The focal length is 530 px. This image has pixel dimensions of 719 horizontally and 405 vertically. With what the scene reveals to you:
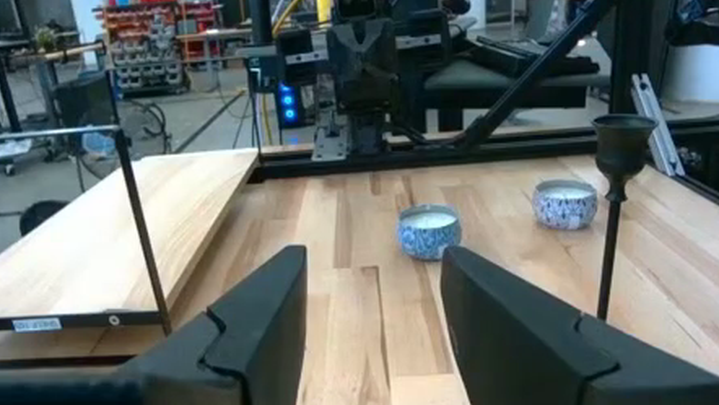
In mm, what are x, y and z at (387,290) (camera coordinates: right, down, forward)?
(19, 61, 377)

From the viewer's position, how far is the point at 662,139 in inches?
22.36

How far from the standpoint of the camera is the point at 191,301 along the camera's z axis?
37.9 centimetres

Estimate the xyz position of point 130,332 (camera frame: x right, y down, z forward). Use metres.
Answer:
(-0.155, 0.088, 0.351)

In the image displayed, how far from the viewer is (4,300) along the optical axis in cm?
35.5

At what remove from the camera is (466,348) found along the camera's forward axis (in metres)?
0.10

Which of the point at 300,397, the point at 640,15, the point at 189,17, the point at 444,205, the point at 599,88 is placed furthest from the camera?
the point at 189,17

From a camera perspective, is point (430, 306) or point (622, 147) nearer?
point (622, 147)

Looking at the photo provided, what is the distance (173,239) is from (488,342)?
37.2 centimetres

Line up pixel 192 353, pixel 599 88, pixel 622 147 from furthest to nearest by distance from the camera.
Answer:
1. pixel 599 88
2. pixel 622 147
3. pixel 192 353

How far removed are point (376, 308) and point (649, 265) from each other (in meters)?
0.20

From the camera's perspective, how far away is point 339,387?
30.1 centimetres

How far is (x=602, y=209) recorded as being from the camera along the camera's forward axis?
46.1 cm

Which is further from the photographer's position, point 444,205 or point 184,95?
point 184,95

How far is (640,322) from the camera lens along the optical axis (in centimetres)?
33.3

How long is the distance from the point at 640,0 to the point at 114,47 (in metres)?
3.42

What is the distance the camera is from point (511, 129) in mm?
637

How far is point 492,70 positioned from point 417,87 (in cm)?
12.0

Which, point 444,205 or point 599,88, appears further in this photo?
point 599,88

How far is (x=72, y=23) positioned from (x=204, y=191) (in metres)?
3.63

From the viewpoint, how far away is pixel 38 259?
1.287 ft

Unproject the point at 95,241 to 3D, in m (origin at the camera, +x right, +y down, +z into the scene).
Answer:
(-0.210, 0.031, 0.407)

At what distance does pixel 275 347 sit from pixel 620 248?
1.281 feet
